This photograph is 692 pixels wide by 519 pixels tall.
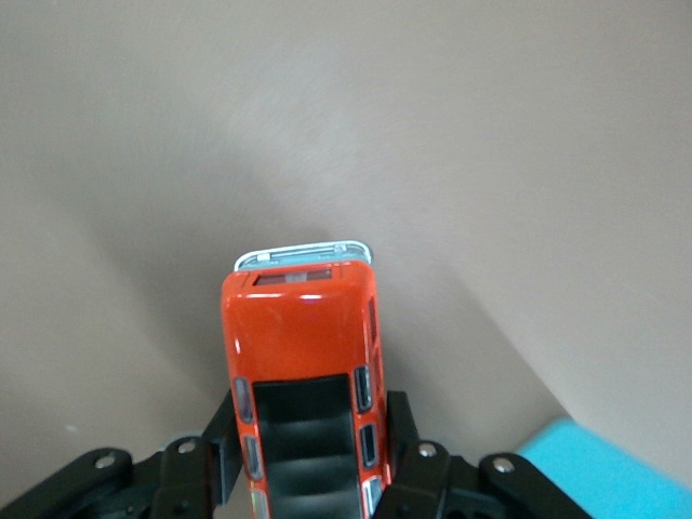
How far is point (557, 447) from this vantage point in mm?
214

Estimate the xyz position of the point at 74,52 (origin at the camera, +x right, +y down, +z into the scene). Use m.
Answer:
(-0.128, -0.097, 0.193)

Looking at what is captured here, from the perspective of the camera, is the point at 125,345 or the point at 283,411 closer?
the point at 283,411

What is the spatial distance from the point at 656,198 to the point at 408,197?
138 mm

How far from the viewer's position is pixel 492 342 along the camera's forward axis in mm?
225

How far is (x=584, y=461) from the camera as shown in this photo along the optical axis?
20.0 centimetres

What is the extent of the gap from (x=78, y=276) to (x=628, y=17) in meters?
0.31

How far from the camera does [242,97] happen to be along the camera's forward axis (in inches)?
7.94

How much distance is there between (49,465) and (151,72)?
0.661 feet

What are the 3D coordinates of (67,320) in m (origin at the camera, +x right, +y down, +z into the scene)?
(-0.138, 0.029, 0.204)

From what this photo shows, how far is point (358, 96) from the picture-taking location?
207 millimetres

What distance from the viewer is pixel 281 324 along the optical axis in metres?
0.12

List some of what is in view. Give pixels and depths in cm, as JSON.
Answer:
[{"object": "bus", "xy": [307, 369], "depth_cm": 11.8}, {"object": "blue box", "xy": [590, 465], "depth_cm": 19.5}]

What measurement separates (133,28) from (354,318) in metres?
0.18

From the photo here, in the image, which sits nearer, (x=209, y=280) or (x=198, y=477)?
(x=198, y=477)

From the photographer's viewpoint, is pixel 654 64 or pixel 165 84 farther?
pixel 654 64

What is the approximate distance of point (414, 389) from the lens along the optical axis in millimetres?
224

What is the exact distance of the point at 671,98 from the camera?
0.22 metres
